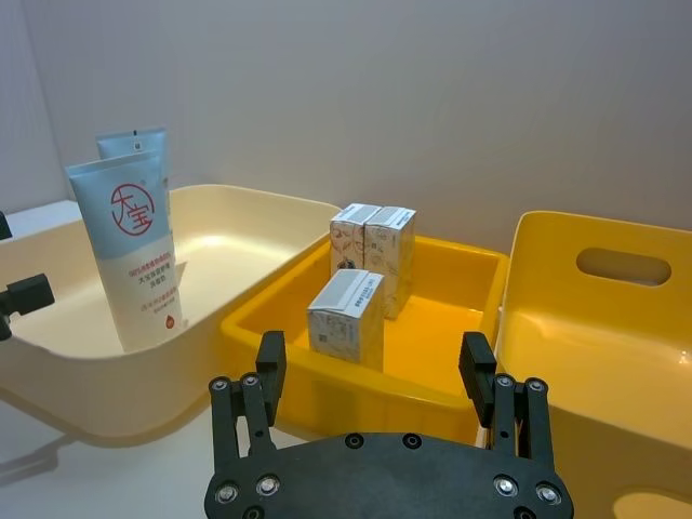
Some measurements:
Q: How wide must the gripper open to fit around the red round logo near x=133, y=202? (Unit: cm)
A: 3.1 centimeters
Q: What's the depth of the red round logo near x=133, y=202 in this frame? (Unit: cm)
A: 30.9 centimeters
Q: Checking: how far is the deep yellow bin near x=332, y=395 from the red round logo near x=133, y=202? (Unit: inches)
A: 7.8 inches
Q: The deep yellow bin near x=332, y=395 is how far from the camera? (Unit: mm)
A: 273 millimeters
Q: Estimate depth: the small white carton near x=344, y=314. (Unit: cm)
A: 25.9 centimeters
